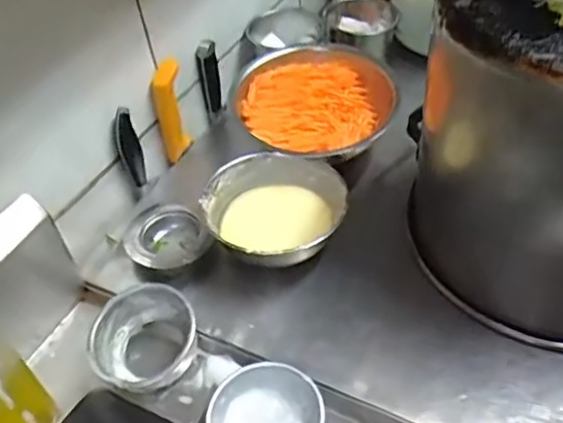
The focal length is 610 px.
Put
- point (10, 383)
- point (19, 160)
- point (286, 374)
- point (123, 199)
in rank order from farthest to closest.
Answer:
1. point (123, 199)
2. point (19, 160)
3. point (286, 374)
4. point (10, 383)

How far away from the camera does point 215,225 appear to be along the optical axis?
72.3cm

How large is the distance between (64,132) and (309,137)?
0.311 meters

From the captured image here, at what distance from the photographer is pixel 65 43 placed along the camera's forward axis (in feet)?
2.314

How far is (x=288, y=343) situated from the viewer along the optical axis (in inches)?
25.52

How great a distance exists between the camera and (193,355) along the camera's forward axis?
0.667 meters

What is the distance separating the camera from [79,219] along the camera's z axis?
765 mm

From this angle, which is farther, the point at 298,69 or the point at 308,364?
the point at 298,69

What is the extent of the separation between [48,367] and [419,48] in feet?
2.385

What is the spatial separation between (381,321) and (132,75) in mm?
424

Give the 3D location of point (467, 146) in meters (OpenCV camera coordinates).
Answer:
(0.240, -0.083, 0.778)

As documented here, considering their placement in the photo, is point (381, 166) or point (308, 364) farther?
point (381, 166)

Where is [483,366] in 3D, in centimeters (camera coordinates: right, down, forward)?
(20.8, 15.9, 62.0)

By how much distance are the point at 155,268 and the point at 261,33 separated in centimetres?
50.9

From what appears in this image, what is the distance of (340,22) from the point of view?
101.2cm

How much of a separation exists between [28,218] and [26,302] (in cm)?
10.7

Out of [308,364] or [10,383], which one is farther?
[308,364]

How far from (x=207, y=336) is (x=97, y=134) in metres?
0.285

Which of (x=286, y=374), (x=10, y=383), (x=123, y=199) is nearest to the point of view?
(x=10, y=383)

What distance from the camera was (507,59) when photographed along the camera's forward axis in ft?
1.540

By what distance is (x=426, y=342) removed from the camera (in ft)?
2.118

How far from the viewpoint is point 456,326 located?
0.652 meters

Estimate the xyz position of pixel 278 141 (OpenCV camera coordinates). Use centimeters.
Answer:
(-0.4, -9.7, 84.0)
